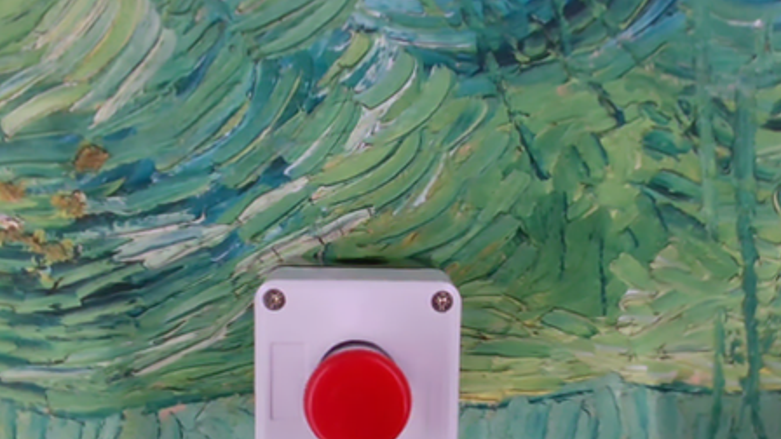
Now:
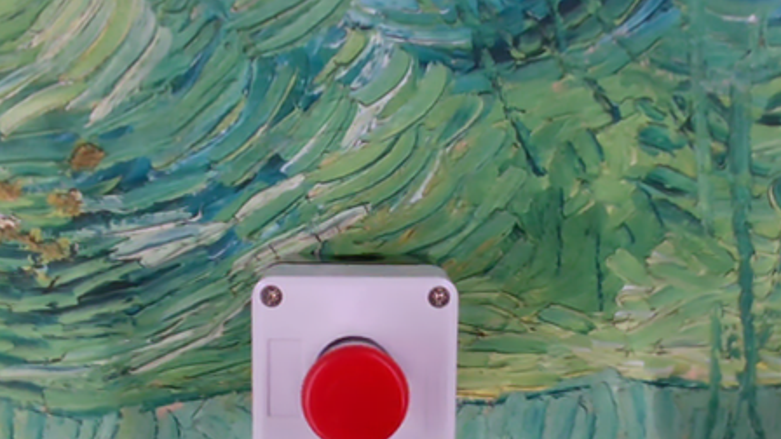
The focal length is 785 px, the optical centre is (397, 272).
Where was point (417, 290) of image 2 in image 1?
moved
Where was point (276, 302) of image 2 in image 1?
moved
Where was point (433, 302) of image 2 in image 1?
moved
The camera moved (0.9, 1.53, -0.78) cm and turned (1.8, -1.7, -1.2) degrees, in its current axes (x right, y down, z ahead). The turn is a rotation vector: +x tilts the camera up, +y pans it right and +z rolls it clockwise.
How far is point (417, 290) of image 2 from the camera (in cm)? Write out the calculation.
Same point in image 1: it moved, so can't triangulate
Estimated depth ≈ 23.6 cm
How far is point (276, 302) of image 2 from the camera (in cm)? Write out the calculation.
Same point in image 1: it moved, so can't triangulate
Estimated depth ≈ 23.6 cm
